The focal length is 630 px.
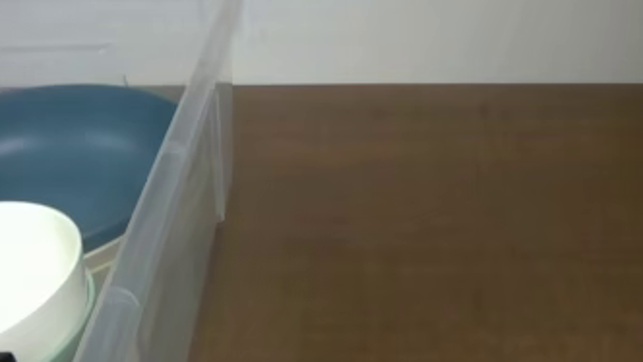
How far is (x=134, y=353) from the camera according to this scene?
184 mm

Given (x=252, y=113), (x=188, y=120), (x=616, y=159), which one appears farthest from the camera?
(x=252, y=113)

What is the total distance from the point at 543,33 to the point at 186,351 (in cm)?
43.5

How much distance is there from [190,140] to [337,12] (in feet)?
1.179

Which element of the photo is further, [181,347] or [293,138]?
[293,138]

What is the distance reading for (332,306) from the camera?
0.355m

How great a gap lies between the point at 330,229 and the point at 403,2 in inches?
10.12

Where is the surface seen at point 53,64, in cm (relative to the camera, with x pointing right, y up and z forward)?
(-19.4, 8.4, 45.3)

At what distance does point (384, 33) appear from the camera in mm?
586

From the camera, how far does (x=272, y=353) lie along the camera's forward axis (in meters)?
0.327

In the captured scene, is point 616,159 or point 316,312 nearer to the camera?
point 316,312

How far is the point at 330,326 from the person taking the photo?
0.342 metres

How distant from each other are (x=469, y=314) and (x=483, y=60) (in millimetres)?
320

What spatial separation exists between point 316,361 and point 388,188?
16.8 cm

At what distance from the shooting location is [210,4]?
42.6 centimetres

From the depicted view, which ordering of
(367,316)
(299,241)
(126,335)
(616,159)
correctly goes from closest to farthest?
(126,335)
(367,316)
(299,241)
(616,159)

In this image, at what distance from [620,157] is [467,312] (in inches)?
8.85

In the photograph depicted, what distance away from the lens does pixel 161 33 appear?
0.442 meters

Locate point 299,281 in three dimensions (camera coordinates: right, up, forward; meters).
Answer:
(-0.013, -0.059, 0.373)

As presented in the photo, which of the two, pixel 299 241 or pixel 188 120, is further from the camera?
pixel 299 241

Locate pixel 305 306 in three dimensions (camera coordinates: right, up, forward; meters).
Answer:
(-0.009, -0.070, 0.355)

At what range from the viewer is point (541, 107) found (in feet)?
1.848

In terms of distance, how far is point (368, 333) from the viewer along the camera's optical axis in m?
0.335
